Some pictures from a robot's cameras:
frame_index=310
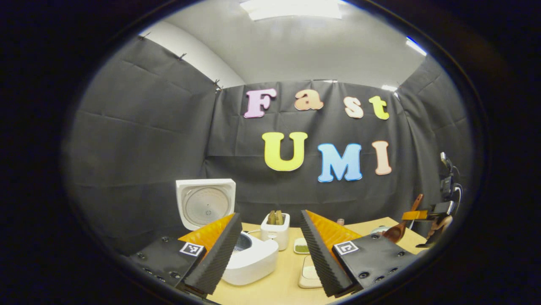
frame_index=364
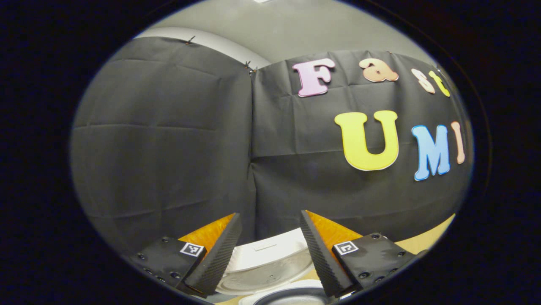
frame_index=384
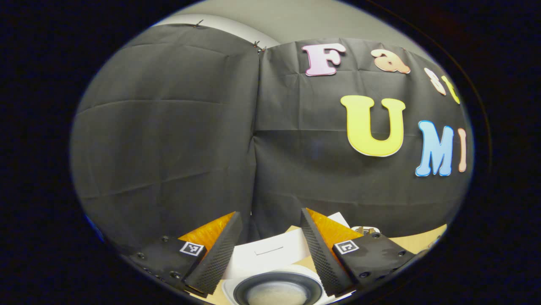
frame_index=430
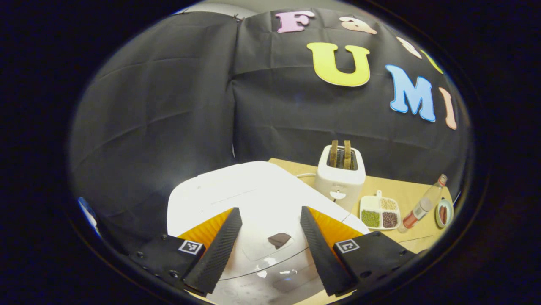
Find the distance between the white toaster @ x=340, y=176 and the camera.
Roughly 11.5 inches.
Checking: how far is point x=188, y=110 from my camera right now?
Roughly 24.5 inches.
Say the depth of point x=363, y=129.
Roughly 22.3 inches.
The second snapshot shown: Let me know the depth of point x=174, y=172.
Roughly 19.2 inches.
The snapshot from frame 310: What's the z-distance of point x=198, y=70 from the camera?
Roughly 38.9 inches.
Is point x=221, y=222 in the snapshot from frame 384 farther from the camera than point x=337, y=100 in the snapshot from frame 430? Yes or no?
No.
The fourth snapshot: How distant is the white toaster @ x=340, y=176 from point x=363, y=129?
Roughly 18.2 inches.
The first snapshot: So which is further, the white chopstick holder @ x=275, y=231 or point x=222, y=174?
Point x=222, y=174.
